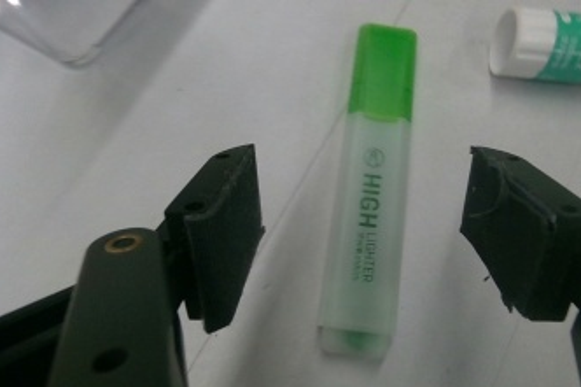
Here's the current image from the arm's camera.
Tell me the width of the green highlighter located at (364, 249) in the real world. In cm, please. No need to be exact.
2 centimetres
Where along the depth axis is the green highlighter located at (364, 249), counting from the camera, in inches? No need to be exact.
It's about 5 inches away.
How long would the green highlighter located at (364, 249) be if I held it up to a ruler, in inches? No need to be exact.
About 5 inches.
